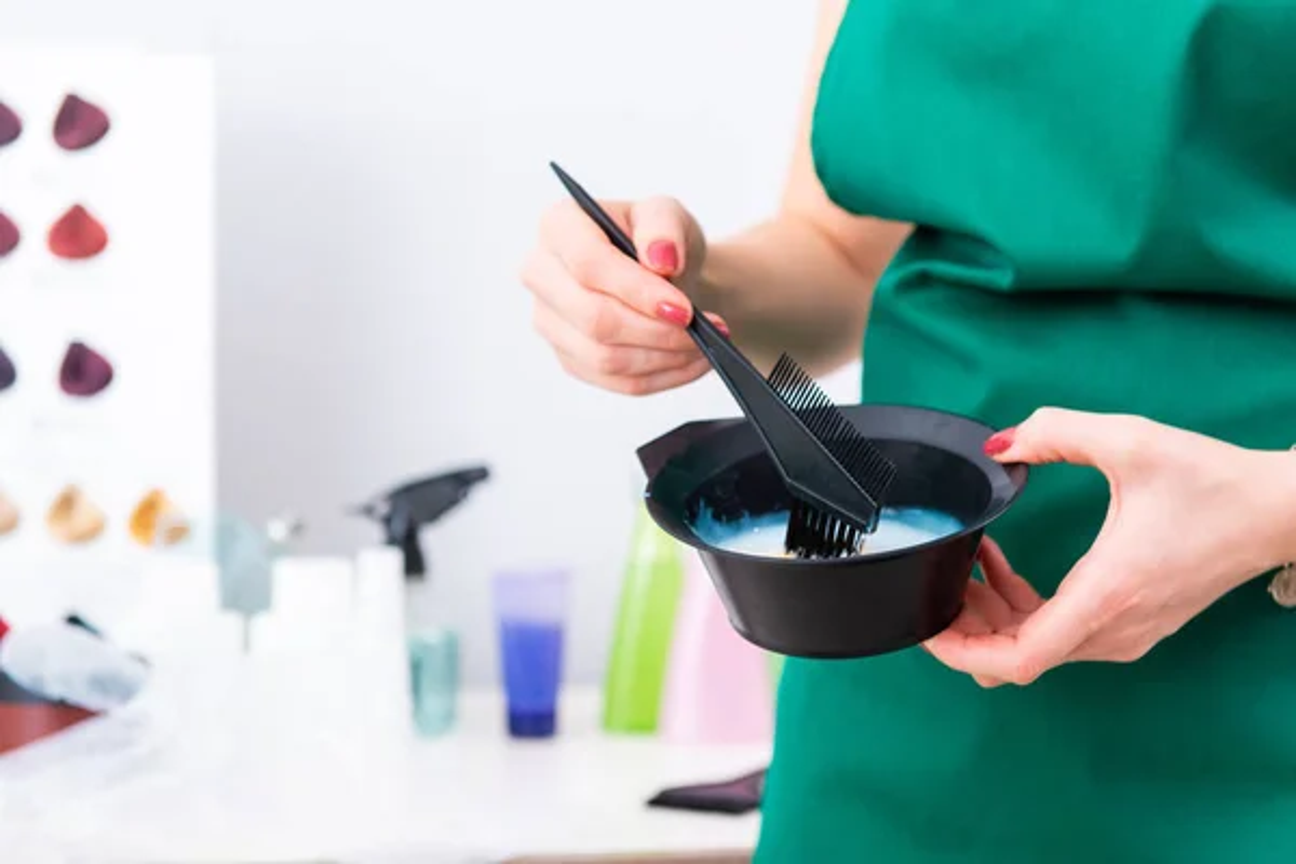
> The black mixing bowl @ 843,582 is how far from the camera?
97.2 cm
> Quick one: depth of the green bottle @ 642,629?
159.4 cm
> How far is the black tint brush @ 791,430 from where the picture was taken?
102.9 cm
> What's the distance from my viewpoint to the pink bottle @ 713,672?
157.9 cm
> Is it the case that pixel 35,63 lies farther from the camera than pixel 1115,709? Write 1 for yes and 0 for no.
1
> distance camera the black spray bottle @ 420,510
156.8 cm
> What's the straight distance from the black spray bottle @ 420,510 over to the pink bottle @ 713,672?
23.7 cm
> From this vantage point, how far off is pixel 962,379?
112.1 cm
